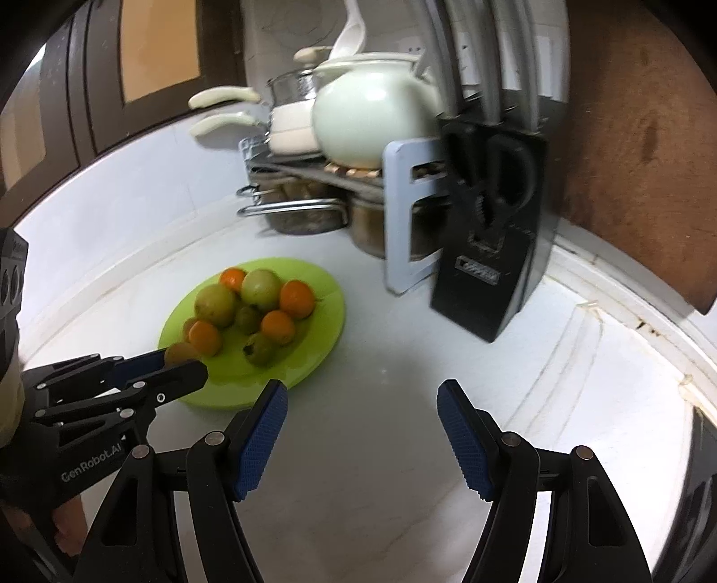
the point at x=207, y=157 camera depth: 41.6 cm
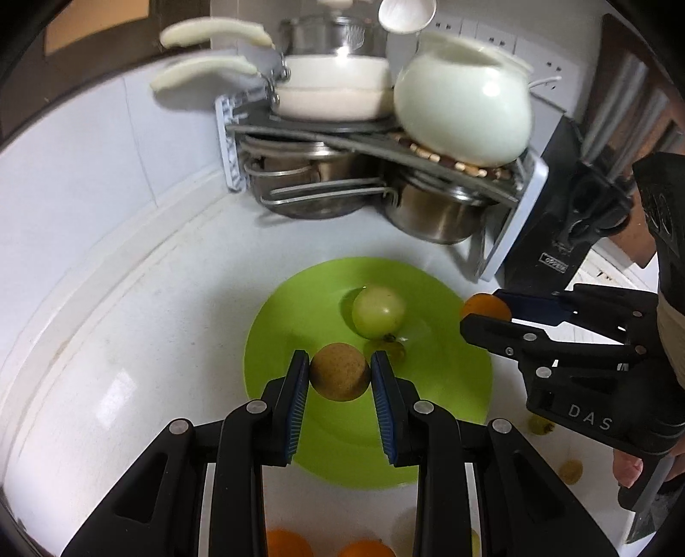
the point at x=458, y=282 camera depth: 29.9 cm
